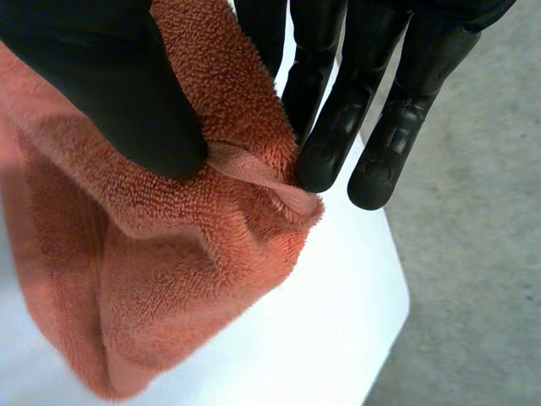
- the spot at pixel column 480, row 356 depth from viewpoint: 67 centimeters
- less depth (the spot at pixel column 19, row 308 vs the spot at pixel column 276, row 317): the spot at pixel column 19, row 308
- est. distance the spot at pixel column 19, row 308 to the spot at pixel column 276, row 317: 25 centimeters
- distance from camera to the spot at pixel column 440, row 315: 69 centimeters
